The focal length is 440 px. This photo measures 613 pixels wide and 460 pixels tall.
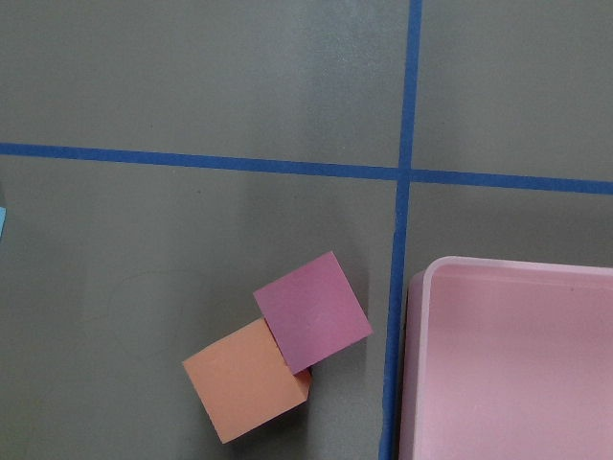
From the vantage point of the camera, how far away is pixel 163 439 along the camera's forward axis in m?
0.35

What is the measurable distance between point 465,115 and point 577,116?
88 mm

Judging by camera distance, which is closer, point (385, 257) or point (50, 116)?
point (385, 257)

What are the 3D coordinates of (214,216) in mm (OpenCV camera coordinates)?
(-77, -10, 366)

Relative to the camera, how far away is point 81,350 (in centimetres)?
36.4

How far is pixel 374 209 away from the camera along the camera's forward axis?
1.174ft

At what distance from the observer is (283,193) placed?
36.4 cm

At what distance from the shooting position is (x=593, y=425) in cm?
32.8

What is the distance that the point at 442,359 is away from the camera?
0.34 m

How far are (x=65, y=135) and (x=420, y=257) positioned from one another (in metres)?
0.32

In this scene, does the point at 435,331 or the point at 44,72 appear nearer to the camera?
the point at 435,331

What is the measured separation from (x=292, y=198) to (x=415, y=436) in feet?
0.64

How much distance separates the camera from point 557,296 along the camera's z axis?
0.34m

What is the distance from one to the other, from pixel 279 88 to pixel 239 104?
0.04 m

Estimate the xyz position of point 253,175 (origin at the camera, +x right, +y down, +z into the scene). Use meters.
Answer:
(-0.044, -0.044, 0.367)

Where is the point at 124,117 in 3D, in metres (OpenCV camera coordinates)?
(-0.156, -0.095, 0.379)

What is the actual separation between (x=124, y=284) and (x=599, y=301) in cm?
37.4

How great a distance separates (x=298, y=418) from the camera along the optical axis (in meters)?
0.35

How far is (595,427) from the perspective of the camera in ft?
1.08

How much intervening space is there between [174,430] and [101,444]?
62 mm
